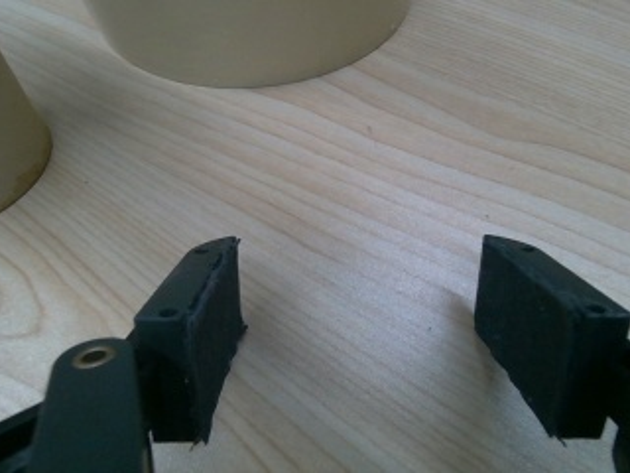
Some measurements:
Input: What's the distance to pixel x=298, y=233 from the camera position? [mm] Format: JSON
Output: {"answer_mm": 121}
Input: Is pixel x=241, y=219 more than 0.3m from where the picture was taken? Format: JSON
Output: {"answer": false}
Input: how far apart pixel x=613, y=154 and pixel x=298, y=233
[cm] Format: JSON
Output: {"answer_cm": 10.3}
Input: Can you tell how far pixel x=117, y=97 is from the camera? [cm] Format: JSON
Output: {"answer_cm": 15.0}
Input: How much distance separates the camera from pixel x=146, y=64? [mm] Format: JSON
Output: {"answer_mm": 154}
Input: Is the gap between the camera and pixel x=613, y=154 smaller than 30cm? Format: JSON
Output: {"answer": true}
